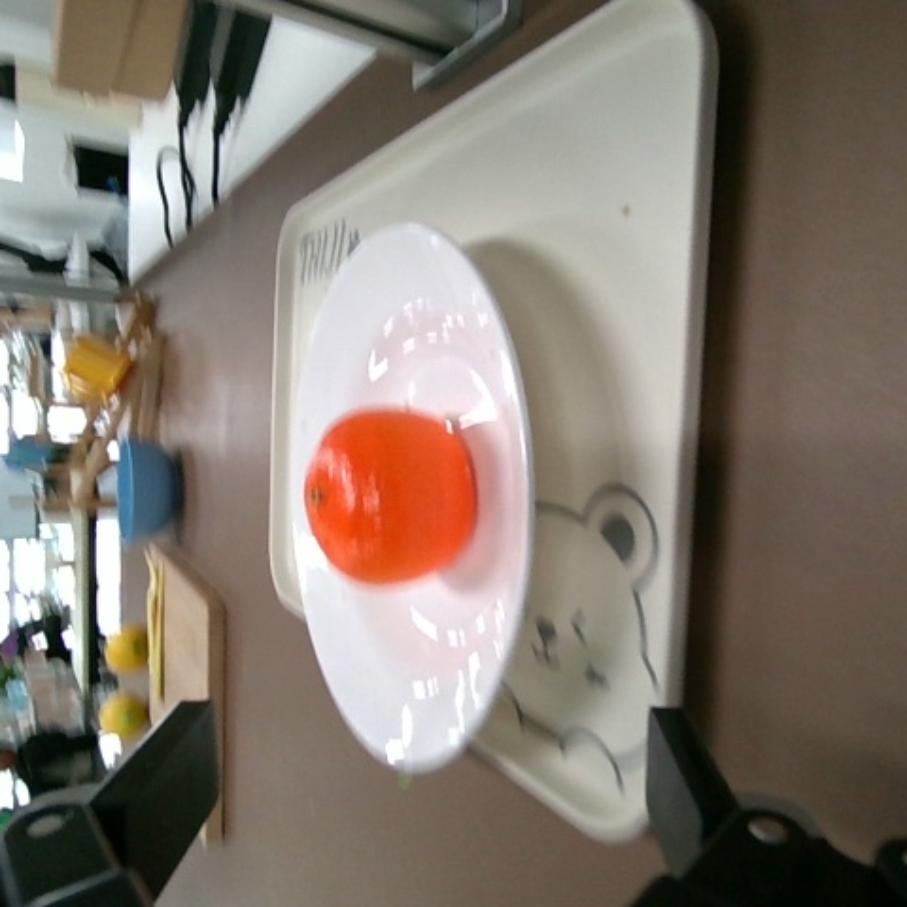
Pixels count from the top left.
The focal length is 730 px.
Operator: Would you say the plate seen at (427, 701) is less than 8.4 cm from the gripper's fingertips? Answer yes or no.
Robot: no
Operator: Tell me how much farther the gripper must advance to line up with the orange seen at (392, 496). Measure in cm. Number only.
Robot: 12.0
Operator: For the orange seen at (392, 496), what's the left/right correction for the gripper in cm? Number only. Count right as positive.
Robot: -2.4
